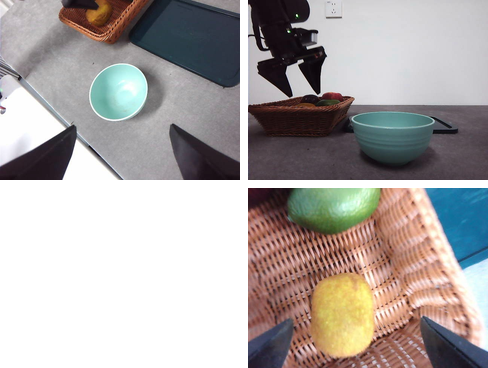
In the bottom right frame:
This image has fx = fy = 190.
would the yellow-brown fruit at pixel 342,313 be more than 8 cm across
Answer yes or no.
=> no
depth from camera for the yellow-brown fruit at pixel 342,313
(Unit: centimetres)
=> 15.0
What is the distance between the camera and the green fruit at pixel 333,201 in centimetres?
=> 15.3
